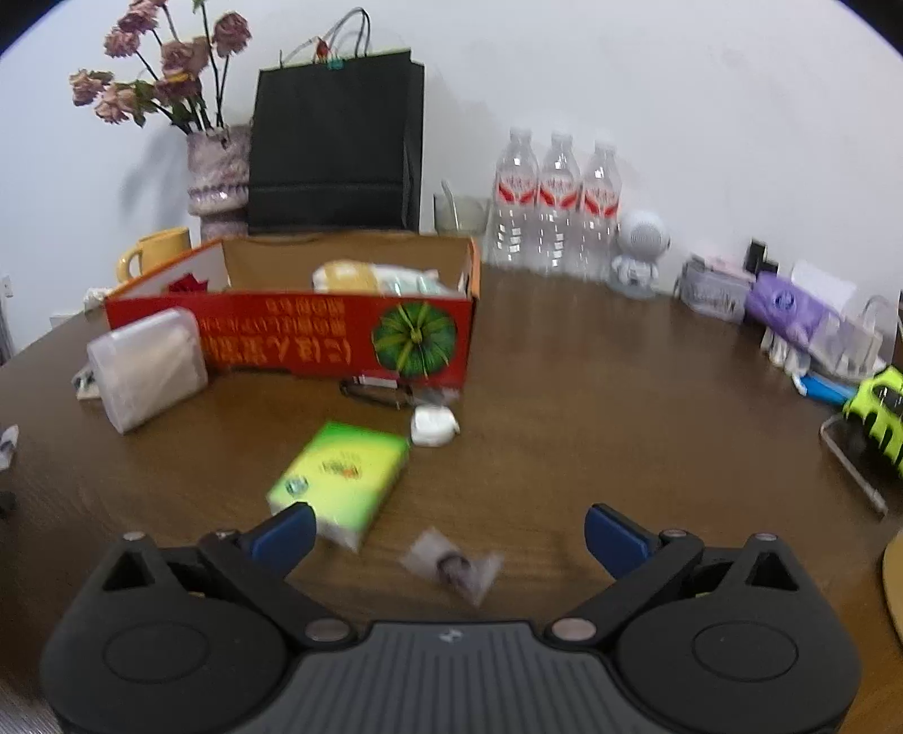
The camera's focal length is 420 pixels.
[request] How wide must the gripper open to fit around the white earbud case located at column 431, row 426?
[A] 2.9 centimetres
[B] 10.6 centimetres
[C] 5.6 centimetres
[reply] A
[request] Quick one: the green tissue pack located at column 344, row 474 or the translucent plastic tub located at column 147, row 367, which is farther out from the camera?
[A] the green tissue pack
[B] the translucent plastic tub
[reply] B
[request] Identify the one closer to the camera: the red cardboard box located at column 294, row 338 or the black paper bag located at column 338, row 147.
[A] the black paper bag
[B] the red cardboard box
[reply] B
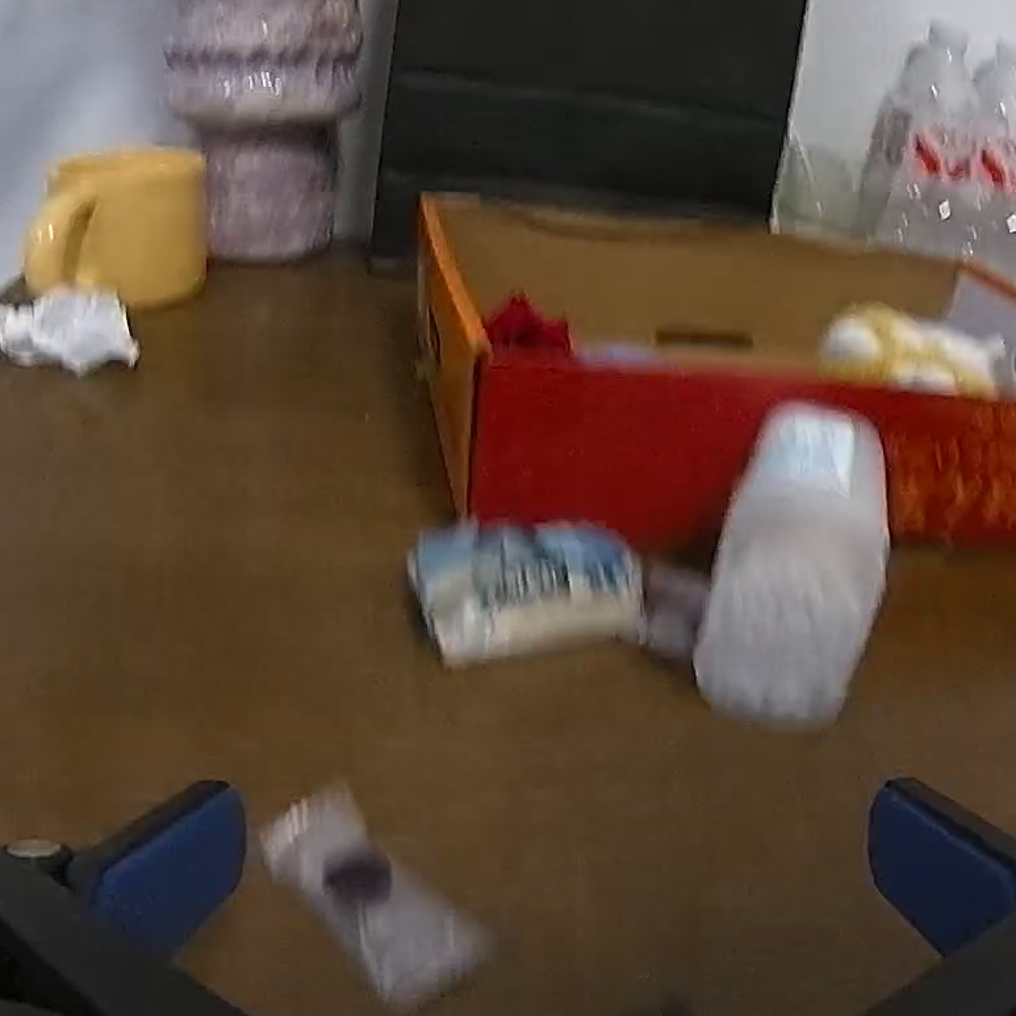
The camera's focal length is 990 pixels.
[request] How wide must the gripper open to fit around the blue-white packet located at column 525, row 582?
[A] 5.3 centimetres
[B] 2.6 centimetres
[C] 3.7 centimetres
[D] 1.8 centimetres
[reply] C
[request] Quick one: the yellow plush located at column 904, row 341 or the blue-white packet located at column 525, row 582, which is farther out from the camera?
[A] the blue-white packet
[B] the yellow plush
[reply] B
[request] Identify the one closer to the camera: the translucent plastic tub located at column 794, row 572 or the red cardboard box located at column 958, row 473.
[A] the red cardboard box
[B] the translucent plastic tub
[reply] B
